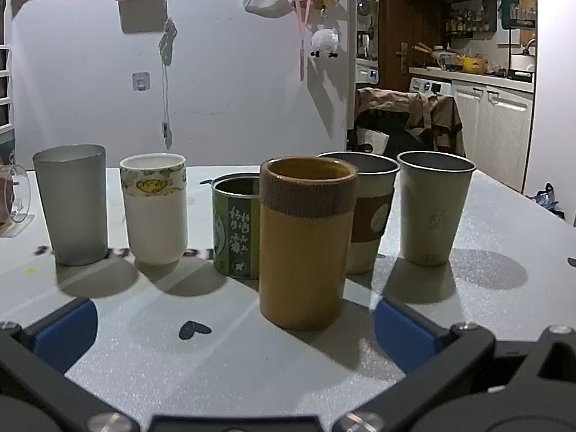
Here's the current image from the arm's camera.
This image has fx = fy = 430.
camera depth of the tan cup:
29cm.
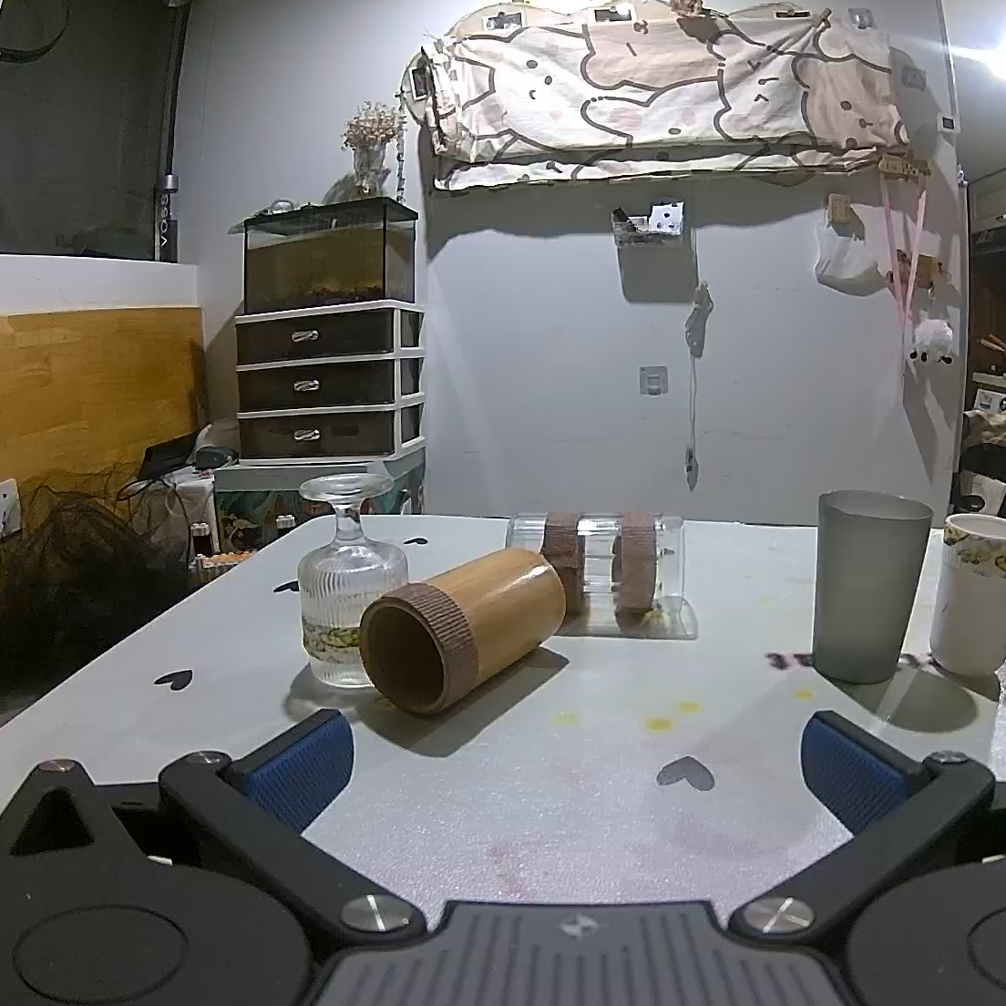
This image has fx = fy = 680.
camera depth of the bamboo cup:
36cm.
